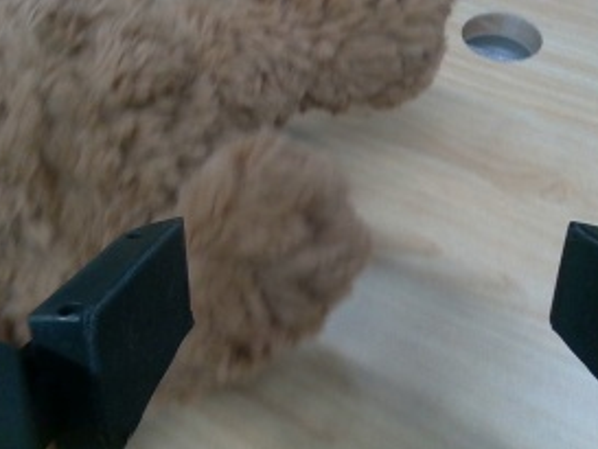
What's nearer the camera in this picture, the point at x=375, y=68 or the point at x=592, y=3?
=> The point at x=375, y=68.
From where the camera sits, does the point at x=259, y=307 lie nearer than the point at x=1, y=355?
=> No.
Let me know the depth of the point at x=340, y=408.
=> 7.2 inches.
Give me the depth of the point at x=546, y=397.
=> 7.0 inches.
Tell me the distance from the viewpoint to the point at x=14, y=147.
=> 6.8 inches.
